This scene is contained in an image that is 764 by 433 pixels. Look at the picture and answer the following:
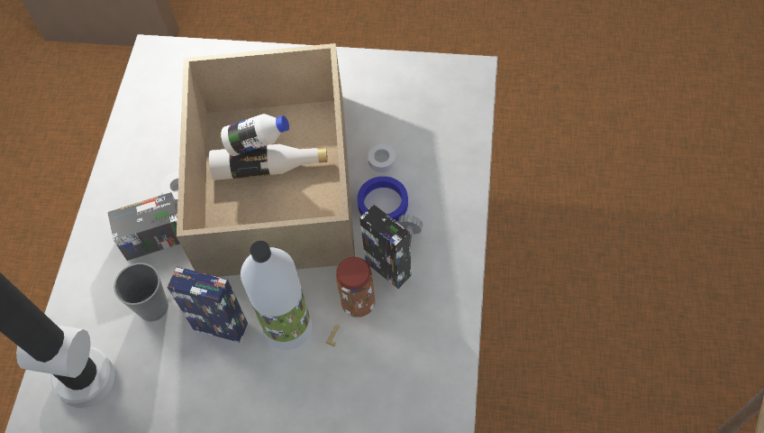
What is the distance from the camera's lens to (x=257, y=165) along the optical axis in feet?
5.506

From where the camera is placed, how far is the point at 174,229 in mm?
1609

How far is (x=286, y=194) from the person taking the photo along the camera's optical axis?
1.700 metres

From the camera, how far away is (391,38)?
2.812m

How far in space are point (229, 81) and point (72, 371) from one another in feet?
2.162

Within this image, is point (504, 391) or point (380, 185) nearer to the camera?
point (380, 185)

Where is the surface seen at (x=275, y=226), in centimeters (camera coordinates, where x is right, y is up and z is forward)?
(-18.5, -1.8, 147.2)

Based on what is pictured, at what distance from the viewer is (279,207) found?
5.532 ft

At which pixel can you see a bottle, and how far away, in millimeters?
[262,161], 1677 millimeters

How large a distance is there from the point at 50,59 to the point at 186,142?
1.511m

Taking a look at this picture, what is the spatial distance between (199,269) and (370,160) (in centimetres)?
40.2

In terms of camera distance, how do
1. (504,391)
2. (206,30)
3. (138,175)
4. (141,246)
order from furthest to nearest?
1. (206,30)
2. (504,391)
3. (138,175)
4. (141,246)

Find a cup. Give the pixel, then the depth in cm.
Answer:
(140, 289), 157.6 cm

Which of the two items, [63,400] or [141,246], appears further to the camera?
[141,246]

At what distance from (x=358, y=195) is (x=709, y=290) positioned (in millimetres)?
1172

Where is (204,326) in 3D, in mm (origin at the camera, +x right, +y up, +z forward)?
(-317, -196, 1524)

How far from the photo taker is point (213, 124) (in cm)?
179.2

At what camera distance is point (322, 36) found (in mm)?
2829

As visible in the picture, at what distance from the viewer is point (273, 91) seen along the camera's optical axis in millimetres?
1767
